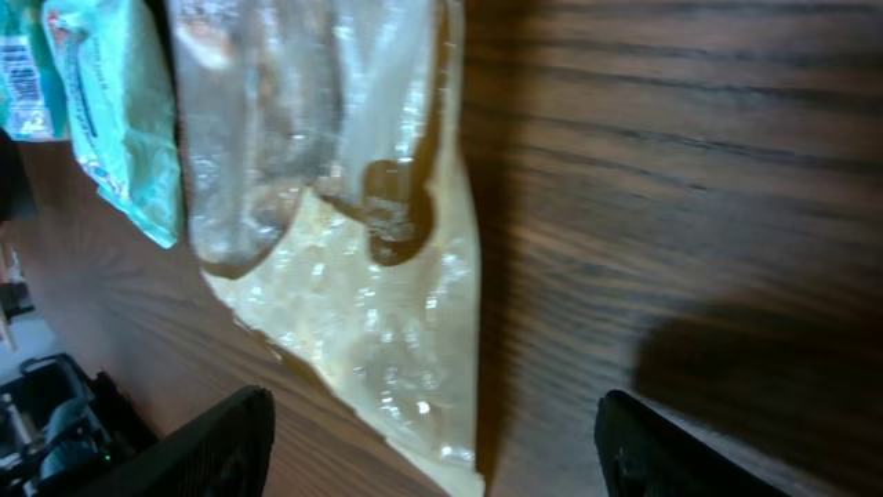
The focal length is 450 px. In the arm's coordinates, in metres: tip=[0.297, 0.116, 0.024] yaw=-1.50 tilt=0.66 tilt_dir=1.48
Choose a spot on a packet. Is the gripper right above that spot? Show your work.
Packet: pixel (335, 236)
Spot straight below the gripper: (470, 382)
Gap right in the picture ≈ -0.038 m
Gap up in the picture ≈ 0.029 m
Picture right, in the arm's axes = (cos(yaw), sin(yaw)) = (cos(-1.50), sin(-1.50)) = (0.071, -0.997)
Picture up, in the arm's axes = (-sin(yaw), cos(yaw)) = (0.997, 0.071)
Move = gap right × picture right + gap up × picture up = -0.038 × (0.071, -0.997) + 0.029 × (0.997, 0.071) = (0.026, 0.040) m
Target = tip + move = (0.297, 0.116) + (0.026, 0.040) = (0.323, 0.156) m
Length of the move = √(0.026² + 0.040²) = 0.048 m
Lined up (within 0.02 m)? 0.048 ≥ 0.02, so no
